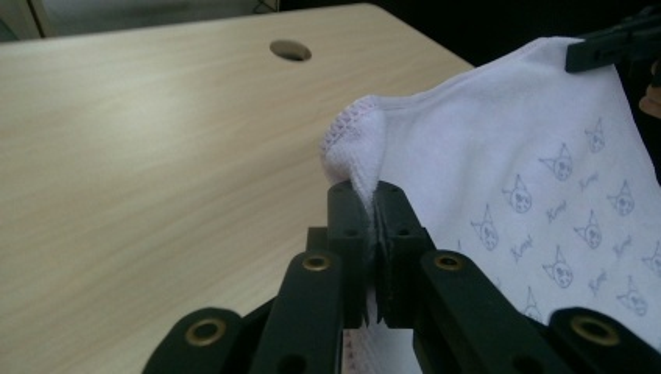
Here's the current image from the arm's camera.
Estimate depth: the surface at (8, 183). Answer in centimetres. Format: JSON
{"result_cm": 20.5}
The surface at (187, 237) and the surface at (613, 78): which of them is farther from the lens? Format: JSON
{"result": "surface at (613, 78)"}
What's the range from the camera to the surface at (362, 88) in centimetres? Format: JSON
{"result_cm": 37.9}
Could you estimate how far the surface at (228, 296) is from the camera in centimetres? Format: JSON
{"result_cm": 19.4}
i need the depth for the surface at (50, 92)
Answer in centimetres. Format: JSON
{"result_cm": 26.0}
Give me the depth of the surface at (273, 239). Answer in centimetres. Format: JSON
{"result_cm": 22.6}
